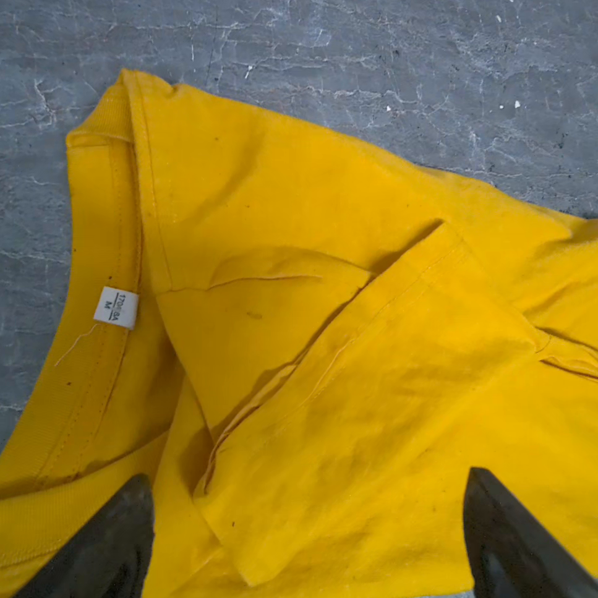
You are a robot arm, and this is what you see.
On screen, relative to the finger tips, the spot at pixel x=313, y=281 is higher.
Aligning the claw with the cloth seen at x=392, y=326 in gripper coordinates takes 4.2 centimetres right and 3.4 centimetres down.
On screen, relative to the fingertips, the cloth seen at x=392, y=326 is higher.
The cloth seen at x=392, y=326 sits 12.6 centimetres from the gripper's fingertips.
